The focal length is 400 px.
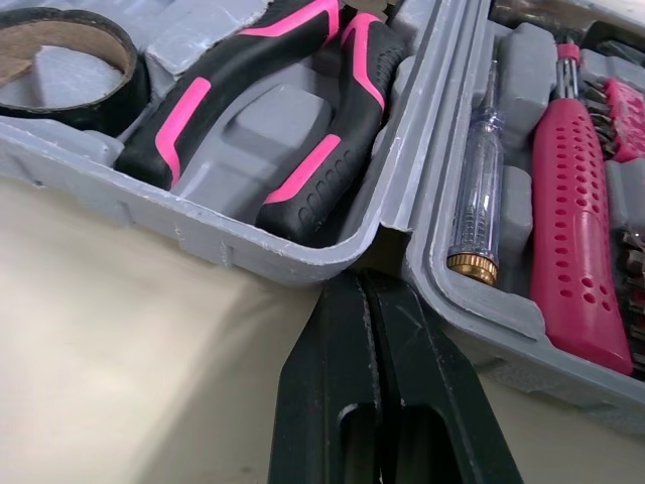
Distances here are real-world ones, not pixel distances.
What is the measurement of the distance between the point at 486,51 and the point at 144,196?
0.137 m

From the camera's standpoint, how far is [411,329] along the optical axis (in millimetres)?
69

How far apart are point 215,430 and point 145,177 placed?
54mm

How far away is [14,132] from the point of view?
7.9cm

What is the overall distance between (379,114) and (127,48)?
0.229 ft

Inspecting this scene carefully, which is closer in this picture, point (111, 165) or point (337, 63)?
point (111, 165)

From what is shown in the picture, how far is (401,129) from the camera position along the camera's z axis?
0.105 m

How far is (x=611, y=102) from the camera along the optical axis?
0.478 feet

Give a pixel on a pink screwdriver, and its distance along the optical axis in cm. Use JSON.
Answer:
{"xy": [578, 202], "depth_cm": 10.9}

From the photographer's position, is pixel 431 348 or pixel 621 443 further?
pixel 621 443

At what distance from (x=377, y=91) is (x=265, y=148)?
0.123ft

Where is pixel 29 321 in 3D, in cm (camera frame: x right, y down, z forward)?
(-6.0, 1.5, 7.9)

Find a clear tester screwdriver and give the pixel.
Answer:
(479, 183)

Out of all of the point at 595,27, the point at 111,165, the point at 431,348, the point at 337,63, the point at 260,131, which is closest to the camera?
the point at 431,348

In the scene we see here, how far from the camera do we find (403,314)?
7.3 cm

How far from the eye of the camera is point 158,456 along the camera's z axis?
0.238 ft

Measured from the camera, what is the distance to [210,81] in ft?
0.328

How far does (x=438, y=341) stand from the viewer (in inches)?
2.71

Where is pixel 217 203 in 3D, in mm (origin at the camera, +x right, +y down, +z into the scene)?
(-27, -10, 99)
